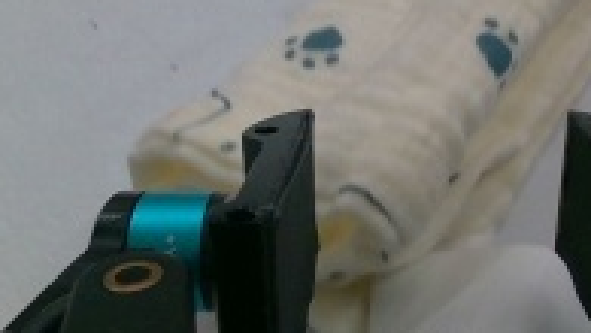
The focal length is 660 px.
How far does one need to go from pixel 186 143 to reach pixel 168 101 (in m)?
0.06

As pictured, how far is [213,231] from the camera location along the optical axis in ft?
0.25

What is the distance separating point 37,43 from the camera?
0.20m

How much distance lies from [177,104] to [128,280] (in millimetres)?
119

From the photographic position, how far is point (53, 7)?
212mm

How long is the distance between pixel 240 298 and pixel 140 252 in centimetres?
1.2

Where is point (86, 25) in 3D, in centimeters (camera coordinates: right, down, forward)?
(-6.3, -4.3, 20.6)

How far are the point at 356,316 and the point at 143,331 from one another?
0.07m

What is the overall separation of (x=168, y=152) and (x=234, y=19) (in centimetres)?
8.6

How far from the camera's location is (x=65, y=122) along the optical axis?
18.5cm

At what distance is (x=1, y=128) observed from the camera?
18.6 cm

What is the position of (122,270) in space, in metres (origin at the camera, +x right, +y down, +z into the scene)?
(-0.018, 0.011, 0.073)

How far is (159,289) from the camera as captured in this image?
0.227ft

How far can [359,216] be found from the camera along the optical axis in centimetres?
10.8

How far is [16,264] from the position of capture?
0.16m

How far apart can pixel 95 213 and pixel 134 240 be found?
9.1 cm

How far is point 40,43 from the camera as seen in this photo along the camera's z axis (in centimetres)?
20.4

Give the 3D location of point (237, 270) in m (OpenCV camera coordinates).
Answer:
(-0.006, 0.012, 0.077)
